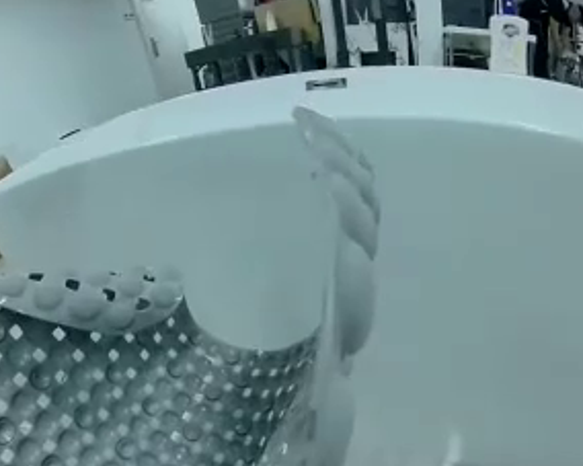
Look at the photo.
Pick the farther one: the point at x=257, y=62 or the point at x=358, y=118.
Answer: point at x=257, y=62
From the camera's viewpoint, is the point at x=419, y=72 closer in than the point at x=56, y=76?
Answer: Yes
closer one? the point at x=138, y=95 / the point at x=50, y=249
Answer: point at x=50, y=249
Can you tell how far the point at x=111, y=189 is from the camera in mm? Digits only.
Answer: 362
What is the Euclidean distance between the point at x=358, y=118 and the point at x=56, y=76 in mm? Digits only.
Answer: 4026
